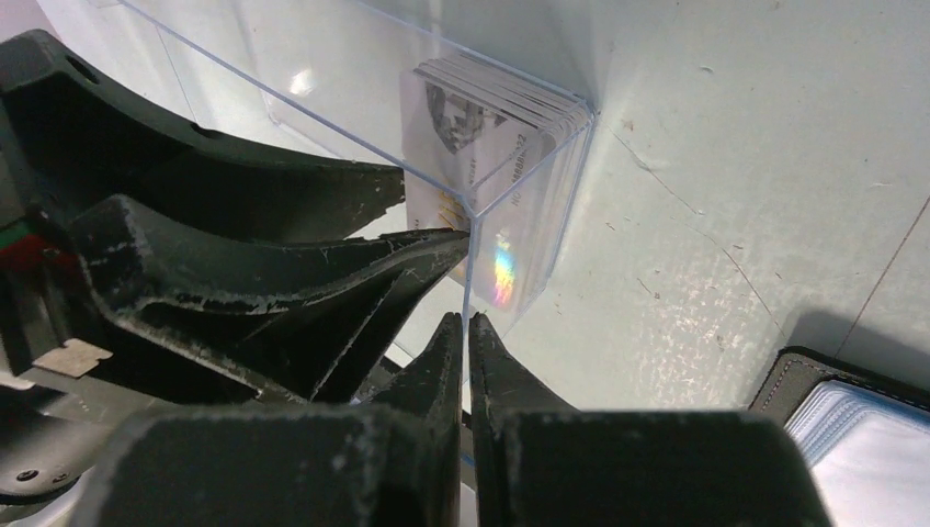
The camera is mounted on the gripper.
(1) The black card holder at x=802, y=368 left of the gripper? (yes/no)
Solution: no
